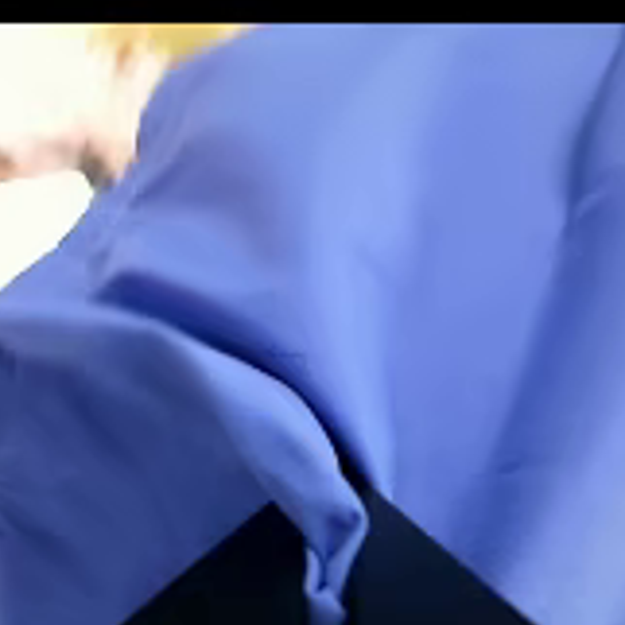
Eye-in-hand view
> Please verify whether the lens is less than 24cm from point column 87, row 130.
No.
> Could you tell me how far apart point column 44, row 199 and point column 17, row 234 really are?
2.8cm.
> Tell me the distance from the camera to point column 17, row 234.
47.6cm.
> What's the camera's distance to point column 21, row 215?
48.3cm.
